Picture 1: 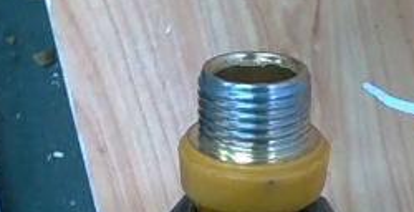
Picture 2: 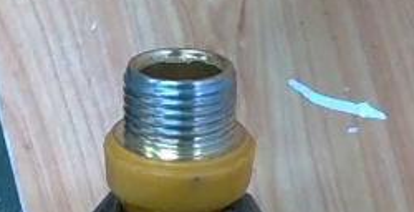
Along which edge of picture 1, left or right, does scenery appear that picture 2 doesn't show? left
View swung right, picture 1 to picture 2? yes
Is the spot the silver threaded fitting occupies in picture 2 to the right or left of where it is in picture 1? left
